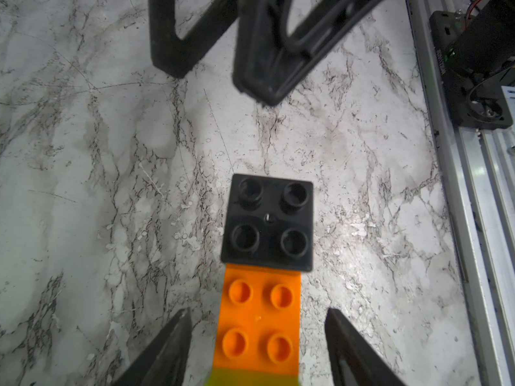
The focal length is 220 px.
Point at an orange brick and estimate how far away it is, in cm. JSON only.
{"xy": [257, 335], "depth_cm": 7.7}
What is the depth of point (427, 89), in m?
0.296
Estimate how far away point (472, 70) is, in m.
0.276
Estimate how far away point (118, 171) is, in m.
0.224
